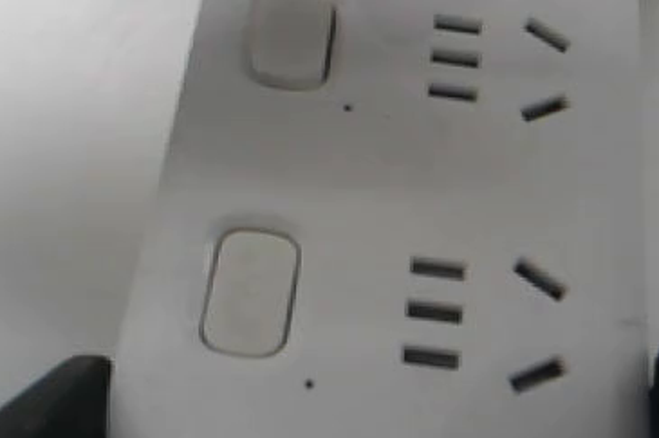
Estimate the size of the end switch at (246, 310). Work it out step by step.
Real size ≈ 1.7 cm
Edge pixels: (239, 355), (261, 230)
Size in pixels = √((261 - 239)² + (355 - 230)²) = 127 px
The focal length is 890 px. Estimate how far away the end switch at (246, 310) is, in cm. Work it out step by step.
Depth = focal length × real size / size in pixels = 890 × 1.7 / 127 = 11.9 cm
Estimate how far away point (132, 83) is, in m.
0.164
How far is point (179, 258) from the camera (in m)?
0.118
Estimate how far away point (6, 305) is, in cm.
14.4
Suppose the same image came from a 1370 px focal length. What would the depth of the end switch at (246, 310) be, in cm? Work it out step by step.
Depth = focal length × real size / size in pixels = 1370 × 1.7 / 127 = 18.3 cm
